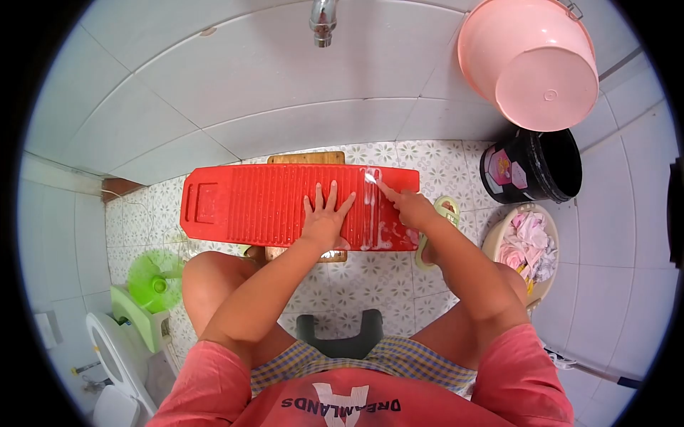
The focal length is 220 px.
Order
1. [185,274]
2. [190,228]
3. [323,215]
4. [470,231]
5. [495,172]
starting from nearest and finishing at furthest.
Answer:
1. [185,274]
2. [323,215]
3. [190,228]
4. [495,172]
5. [470,231]

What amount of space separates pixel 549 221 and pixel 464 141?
517 mm

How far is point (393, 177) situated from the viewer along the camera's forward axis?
19.77 inches

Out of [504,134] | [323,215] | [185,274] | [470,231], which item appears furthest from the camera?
[470,231]

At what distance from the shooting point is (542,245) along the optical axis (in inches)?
23.66

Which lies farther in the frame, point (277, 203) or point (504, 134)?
point (504, 134)

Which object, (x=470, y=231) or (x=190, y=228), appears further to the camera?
(x=470, y=231)

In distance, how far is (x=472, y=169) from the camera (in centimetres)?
81.9

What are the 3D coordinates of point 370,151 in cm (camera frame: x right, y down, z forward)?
(6.6, -23.2, 79.1)

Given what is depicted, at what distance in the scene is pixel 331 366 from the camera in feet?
1.07

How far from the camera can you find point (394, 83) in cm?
44.5

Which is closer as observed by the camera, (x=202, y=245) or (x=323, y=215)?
(x=323, y=215)

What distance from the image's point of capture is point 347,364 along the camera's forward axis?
32.8cm

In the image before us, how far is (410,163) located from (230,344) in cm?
78.2

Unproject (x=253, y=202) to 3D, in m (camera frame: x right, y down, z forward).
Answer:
(-0.233, -0.025, 0.478)

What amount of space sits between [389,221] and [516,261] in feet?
1.80

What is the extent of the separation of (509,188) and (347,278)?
2.266 feet

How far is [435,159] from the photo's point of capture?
2.638 feet

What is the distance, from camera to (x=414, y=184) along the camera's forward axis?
0.51 meters

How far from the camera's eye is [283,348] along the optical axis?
1.101 feet

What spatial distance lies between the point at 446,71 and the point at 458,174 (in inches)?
19.78

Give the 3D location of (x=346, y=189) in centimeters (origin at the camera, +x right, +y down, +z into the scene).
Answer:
(-1.4, -5.6, 49.1)

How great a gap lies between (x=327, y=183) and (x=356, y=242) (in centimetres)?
14.7
